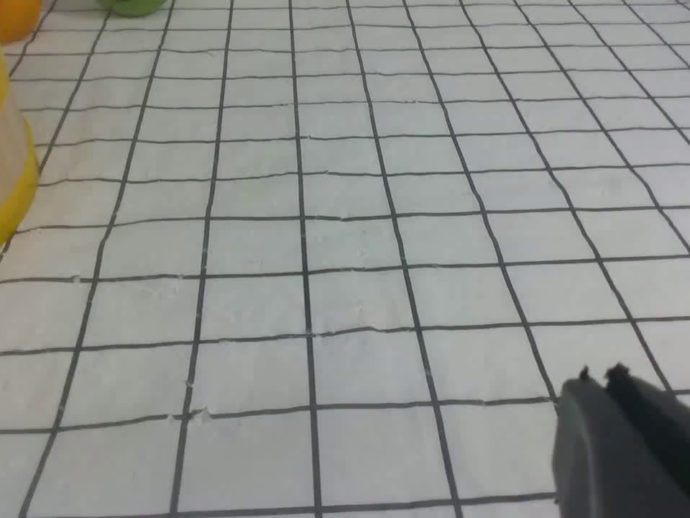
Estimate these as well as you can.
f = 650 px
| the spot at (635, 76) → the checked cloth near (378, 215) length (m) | 0.24 |
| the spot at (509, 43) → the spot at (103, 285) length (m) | 0.35 |
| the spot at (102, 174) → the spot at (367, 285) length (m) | 0.17 |
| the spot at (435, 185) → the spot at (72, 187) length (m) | 0.20 |
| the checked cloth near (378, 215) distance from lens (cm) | 34 |
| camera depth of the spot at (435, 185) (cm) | 36 |
